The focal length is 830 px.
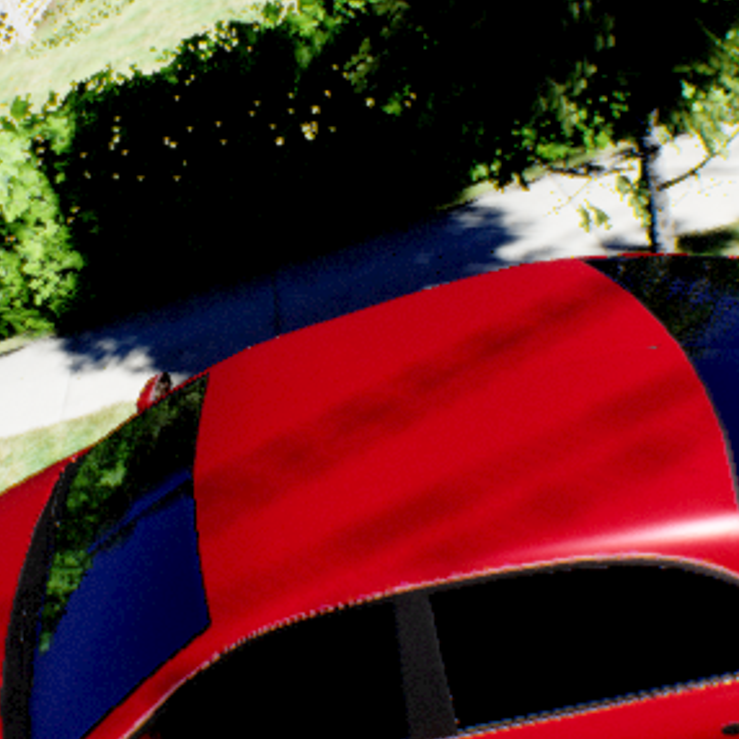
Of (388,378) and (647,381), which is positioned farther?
(388,378)

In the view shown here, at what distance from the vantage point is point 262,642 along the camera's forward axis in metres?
2.64

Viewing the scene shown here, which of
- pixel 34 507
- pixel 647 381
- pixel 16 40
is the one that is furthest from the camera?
pixel 16 40

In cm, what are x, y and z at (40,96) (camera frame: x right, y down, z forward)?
(-543, -451, 1255)

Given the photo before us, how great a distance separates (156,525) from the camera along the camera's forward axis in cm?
311

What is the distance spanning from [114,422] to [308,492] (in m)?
3.36

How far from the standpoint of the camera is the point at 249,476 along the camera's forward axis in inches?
117

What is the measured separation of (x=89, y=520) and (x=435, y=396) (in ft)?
5.35

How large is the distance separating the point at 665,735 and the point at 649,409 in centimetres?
94

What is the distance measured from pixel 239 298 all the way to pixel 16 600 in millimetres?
3480

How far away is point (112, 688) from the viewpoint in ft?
9.24

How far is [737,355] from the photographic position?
304 centimetres

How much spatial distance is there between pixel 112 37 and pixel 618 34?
41.8 feet

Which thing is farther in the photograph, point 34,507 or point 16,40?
point 16,40

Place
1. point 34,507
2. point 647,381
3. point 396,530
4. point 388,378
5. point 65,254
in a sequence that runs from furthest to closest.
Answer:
point 65,254 → point 34,507 → point 388,378 → point 647,381 → point 396,530

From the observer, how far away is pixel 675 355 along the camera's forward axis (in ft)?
9.81

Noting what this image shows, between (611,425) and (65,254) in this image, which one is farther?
(65,254)

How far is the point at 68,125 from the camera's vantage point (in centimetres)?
561

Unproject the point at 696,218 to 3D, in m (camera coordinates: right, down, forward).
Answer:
(2.01, -1.00, 5.83)

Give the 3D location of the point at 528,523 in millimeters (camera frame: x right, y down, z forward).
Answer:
(426, 435, 2603)

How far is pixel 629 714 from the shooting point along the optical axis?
2.71 m

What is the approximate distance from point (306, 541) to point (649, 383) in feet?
3.94

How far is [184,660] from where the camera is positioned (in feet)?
8.78
